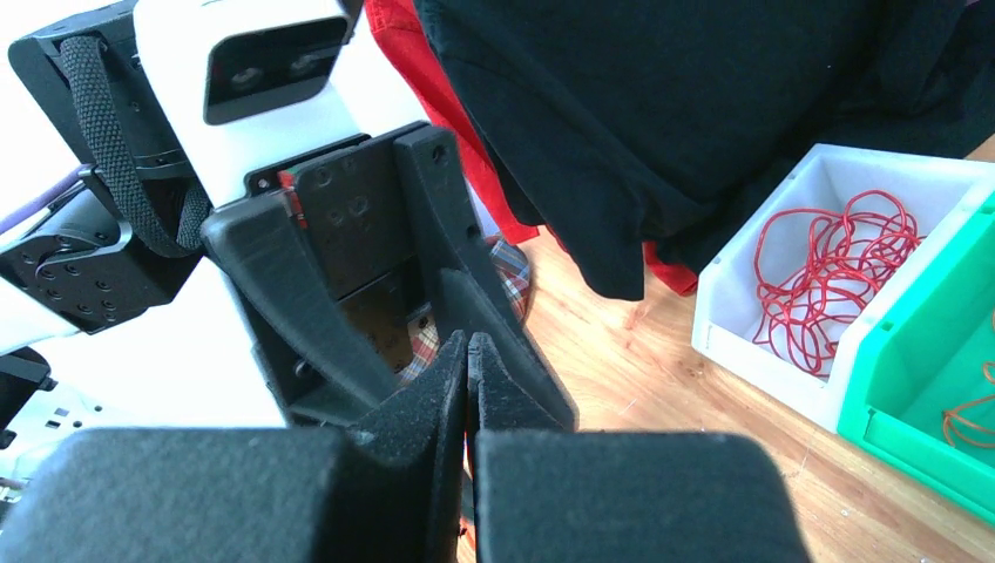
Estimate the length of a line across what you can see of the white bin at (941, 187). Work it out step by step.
Real span ≈ 18.5 cm
Edge pixels: (749, 381), (899, 154)
Span in the image = √((899 - 749)² + (381 - 154)²) = 272 px
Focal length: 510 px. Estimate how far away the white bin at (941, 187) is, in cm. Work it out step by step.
Depth = focal length × real span / span in the image = 510 × 18.5 / 272 = 34.7 cm
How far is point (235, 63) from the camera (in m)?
0.138
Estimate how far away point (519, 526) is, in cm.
3.0
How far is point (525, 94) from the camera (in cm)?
31.9
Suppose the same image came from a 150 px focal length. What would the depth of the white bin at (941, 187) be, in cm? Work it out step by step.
Depth = focal length × real span / span in the image = 150 × 18.5 / 272 = 10.2 cm
